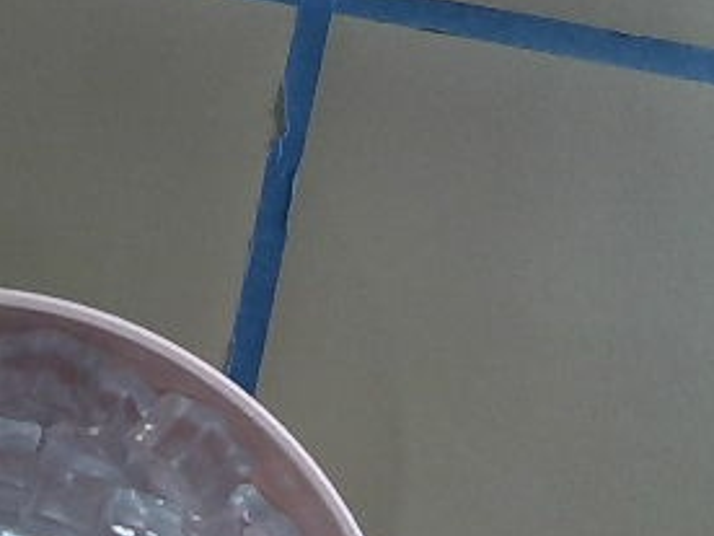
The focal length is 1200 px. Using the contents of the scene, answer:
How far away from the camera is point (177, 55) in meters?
0.351

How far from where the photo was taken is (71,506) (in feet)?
0.984

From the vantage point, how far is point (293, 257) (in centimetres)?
35.6

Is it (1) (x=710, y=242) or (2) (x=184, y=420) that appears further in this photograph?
(1) (x=710, y=242)

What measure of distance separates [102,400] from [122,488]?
0.023m

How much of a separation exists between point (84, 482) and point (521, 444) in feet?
0.438

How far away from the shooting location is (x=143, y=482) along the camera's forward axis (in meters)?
0.305

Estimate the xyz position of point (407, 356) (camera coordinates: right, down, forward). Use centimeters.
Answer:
(1.5, 2.6, 36.0)

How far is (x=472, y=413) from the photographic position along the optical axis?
14.29 inches

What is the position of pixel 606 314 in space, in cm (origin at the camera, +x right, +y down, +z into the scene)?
(7.3, 1.4, 36.6)

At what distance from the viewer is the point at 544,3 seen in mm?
362

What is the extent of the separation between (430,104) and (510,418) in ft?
0.314

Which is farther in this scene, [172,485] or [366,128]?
[366,128]

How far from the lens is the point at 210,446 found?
307mm

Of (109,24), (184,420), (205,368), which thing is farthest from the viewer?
(109,24)

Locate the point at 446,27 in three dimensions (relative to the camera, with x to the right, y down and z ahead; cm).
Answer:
(2.6, -7.1, 35.9)

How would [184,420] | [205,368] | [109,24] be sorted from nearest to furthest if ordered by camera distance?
[205,368], [184,420], [109,24]

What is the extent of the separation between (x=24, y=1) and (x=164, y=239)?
0.270ft

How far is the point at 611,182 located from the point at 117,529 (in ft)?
0.576

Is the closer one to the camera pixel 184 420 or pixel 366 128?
pixel 184 420

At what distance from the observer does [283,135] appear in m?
0.355

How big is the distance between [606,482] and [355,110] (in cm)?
13.3

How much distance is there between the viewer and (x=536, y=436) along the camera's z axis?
0.365 metres
